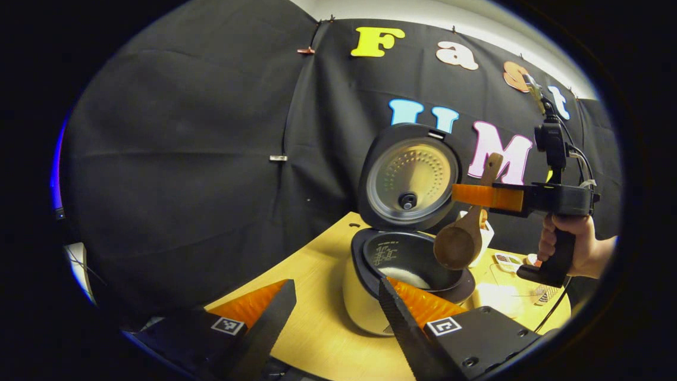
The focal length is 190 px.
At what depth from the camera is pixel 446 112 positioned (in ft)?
2.337

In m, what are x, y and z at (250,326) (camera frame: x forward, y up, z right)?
(0.065, -0.078, -0.045)

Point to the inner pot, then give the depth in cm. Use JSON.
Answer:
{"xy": [400, 274], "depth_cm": 38.8}

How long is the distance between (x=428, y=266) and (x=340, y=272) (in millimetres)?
223

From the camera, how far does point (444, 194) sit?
1.273ft

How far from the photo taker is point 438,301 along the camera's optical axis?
0.086 m

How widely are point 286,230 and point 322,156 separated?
0.498m

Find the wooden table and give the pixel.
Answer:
(309, 339)

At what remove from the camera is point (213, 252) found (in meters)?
0.657

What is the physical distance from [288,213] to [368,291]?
0.833 meters

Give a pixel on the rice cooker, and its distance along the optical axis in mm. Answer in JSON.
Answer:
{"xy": [373, 299], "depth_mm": 215}

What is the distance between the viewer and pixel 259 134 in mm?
770

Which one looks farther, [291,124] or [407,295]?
[291,124]

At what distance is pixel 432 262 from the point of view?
1.182 feet

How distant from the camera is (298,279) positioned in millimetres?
402

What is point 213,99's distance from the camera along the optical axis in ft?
1.647

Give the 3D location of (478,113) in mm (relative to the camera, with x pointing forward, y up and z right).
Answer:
(646, 421, 657)

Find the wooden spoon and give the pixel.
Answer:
(458, 244)

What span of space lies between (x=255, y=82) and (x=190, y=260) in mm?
887

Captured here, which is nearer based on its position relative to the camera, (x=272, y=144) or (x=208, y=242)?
(x=208, y=242)

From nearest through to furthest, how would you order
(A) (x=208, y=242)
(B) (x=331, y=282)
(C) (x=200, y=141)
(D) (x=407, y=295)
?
(D) (x=407, y=295)
(B) (x=331, y=282)
(C) (x=200, y=141)
(A) (x=208, y=242)
